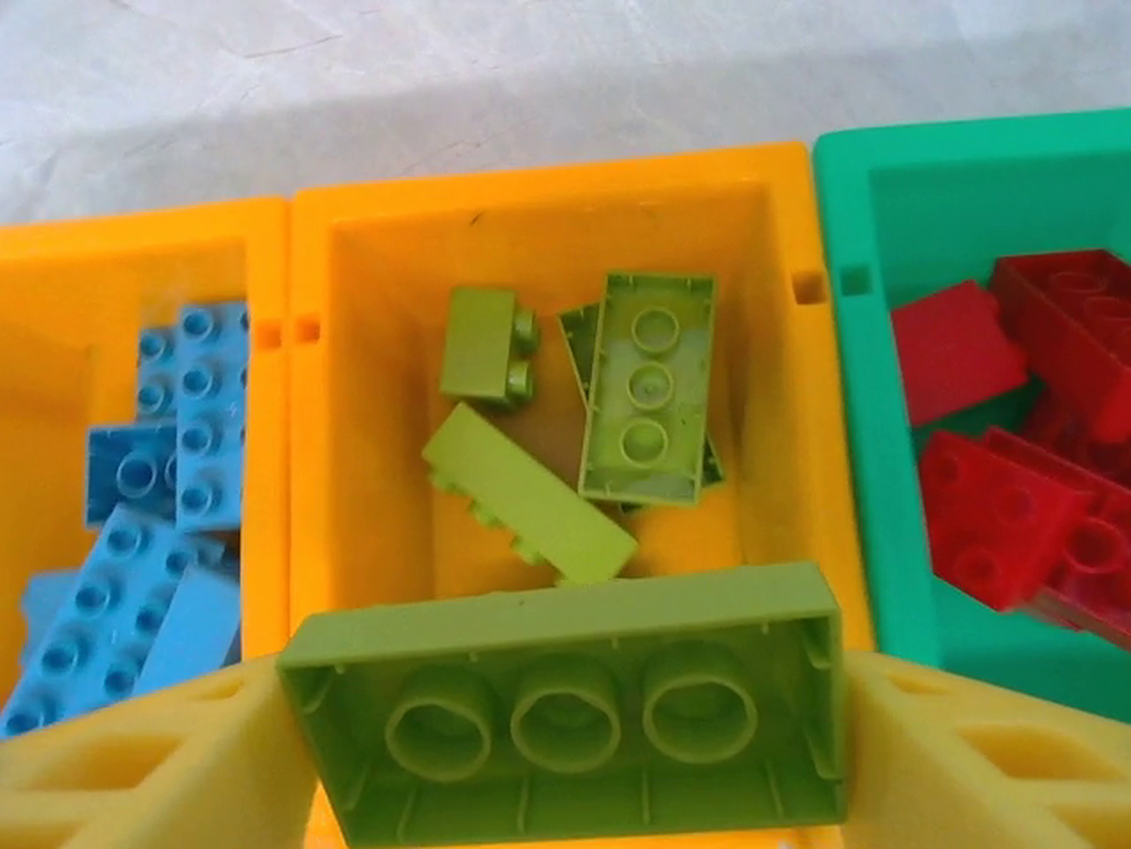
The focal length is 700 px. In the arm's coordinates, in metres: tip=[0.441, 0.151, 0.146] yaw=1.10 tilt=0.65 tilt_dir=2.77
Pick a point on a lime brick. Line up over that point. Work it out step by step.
Lime brick: pixel (566, 708)
Spot straight below the gripper: (568, 689)
Error right in the picture ≈ 0.000 m
Error up in the picture ≈ -0.001 m
Picture right, in the arm's axes = (cos(yaw), sin(yaw)) = (cos(1.10), sin(1.10)) = (0.454, 0.891)
Picture up, in the arm's axes = (-sin(yaw), cos(yaw)) = (-0.891, 0.454)
Move = error right × picture right + error up × picture up = 0.000 × (0.454, 0.891) + (-0.001) × (-0.891, 0.454) = (0.001, 0.000) m
Target = tip + move = (0.441, 0.151) + (0.001, 0.000) = (0.442, 0.151) m
Distance to move = √(0.001² + 0.000²) = 0.001 m
Lined up before the move (within 0.02 m)? 0.001 < 0.02, so yes
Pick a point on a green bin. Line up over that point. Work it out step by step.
Green bin: pixel (919, 151)
Spot straight below the gripper: (568, 689)
Error right in the picture ≈ 0.076 m
Error up in the picture ≈ 0.104 m
Picture right, in the arm's axes = (cos(yaw), sin(yaw)) = (cos(1.10), sin(1.10)) = (0.454, 0.891)
Picture up, in the arm's axes = (-sin(yaw), cos(yaw)) = (-0.891, 0.454)
Move = error right × picture right + error up × picture up = 0.076 × (0.454, 0.891) + 0.104 × (-0.891, 0.454) = (-0.058, 0.115) m
Target = tip + move = (0.441, 0.151) + (-0.058, 0.115) = (0.383, 0.266) m
Distance to move = √((-0.058)² + 0.115²) = 0.129 m
Lined up before the move (within 0.02 m)? 0.129 ≥ 0.02, so no
